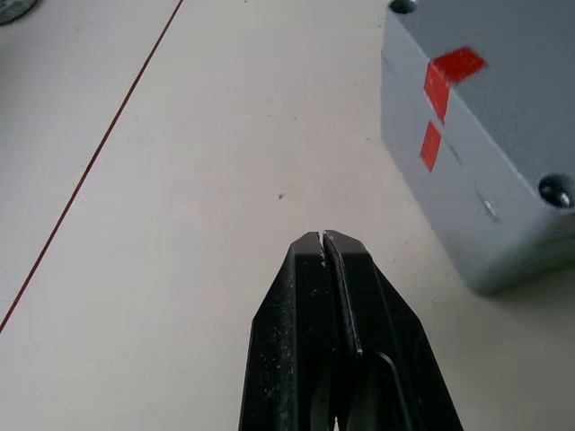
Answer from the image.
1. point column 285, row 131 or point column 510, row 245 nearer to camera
point column 510, row 245
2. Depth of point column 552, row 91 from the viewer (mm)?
86
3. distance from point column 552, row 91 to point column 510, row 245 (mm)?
40
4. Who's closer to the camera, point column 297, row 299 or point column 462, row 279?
point column 297, row 299
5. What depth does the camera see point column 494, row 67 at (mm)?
84
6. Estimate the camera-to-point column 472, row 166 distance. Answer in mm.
92
